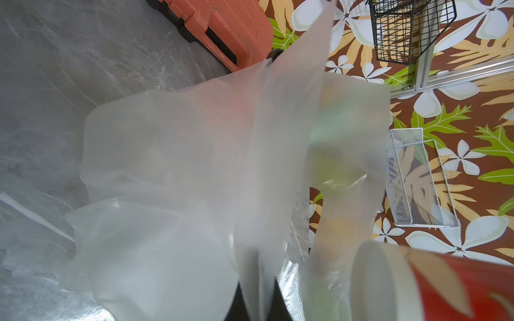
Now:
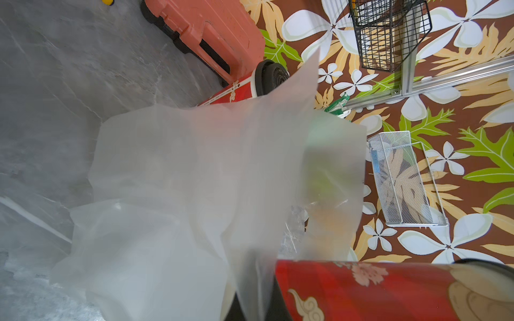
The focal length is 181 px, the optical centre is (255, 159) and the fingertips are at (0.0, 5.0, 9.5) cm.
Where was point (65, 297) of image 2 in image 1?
[66, 295]
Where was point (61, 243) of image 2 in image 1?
[62, 241]
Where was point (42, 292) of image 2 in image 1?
[42, 290]
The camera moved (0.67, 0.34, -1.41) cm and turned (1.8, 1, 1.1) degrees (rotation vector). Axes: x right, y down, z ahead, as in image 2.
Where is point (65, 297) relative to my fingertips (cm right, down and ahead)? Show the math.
Match in image 1: (66, 295)
Lens distortion: small
Corrected for the turn = (66, 295) rotated by (-1.8, -1, -1.1) degrees = (57, 311)
Disparity in y = 311 - 297 = 14 px
Pixels from centre = 311 - 159 = 152 px
Depth = (focal length * move down - pixels from centre * move ahead) / disparity = (181 * 0.34 - 152 * (-1.41)) / 14 = (61.54 - (-214.32)) / 14 = 275.86 / 14 = 19.7 cm
Right of the camera ~ -20.8 cm
Down from the camera ~ 14.2 cm
From the fingertips = (right, down, depth) - fingertips = (-20.8, 14.2, 19.7) - (0.0, 5.0, 9.5) = (-20.8, 9.2, 10.2) cm
Between the fingers? no
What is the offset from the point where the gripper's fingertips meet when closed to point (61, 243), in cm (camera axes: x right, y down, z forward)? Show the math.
Match in image 1: (62, 241)
Lens distortion: small
Corrected for the turn = (62, 241) rotated by (-1.8, -1, -1.1) degrees = (54, 253)
Disparity in y = 253 - 243 = 10 px
Pixels from centre = 253 - 159 = 94 px
Depth = (focal length * move down - pixels from centre * move ahead) / disparity = (181 * 0.34 - 94 * (-1.41)) / 10 = (61.54 - (-132.54)) / 10 = 194.08 / 10 = 19.4 cm
Right of the camera ~ -20.9 cm
Down from the camera ~ 8.6 cm
From the fingertips = (right, down, depth) - fingertips = (-20.9, 8.6, 19.4) - (0.0, 5.0, 9.5) = (-20.9, 3.6, 9.9) cm
Between the fingers? no
